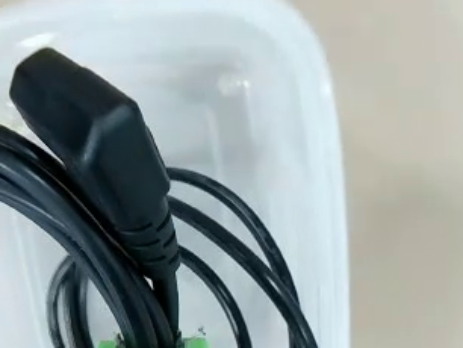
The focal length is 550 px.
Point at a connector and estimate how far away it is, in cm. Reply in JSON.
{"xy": [94, 129], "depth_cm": 9.9}
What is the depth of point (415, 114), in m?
0.248
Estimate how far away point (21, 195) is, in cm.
11.9
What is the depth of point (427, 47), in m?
0.235
